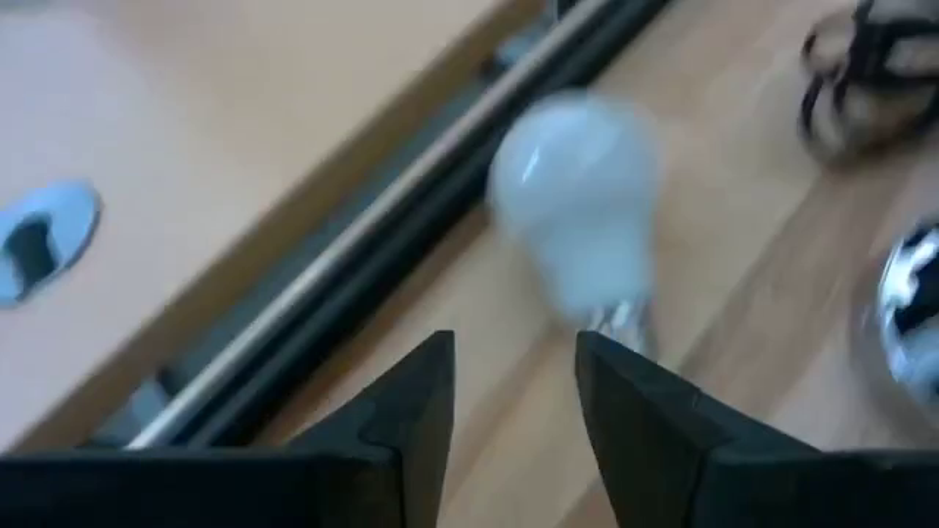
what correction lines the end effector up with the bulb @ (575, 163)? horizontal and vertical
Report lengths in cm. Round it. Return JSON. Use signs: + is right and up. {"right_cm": 2, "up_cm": 4}
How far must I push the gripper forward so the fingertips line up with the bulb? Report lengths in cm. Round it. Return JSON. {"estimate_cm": 6}
